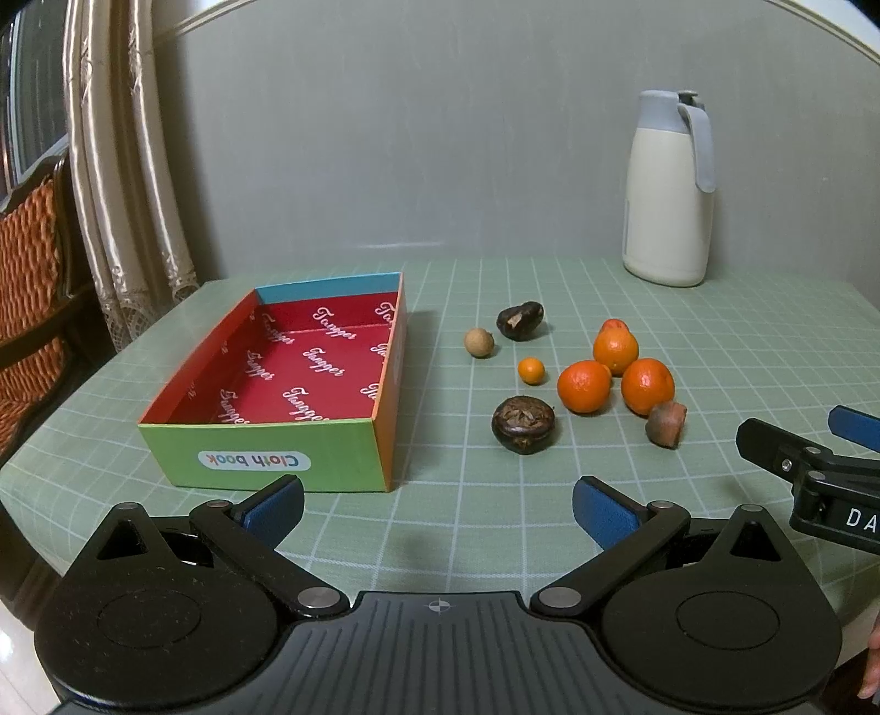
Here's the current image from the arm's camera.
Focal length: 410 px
Is the round dark brown wrinkly fruit at (523, 421) wider than 20 mm in width? Reply YES or NO.
YES
What should the robot do to move the round dark brown wrinkly fruit at (523, 421) to where the box at (291, 385) is? Give the distances along the camera's left/right, up/down and forward/back. Measure in millimetres.
Left 184 mm, up 21 mm, forward 91 mm
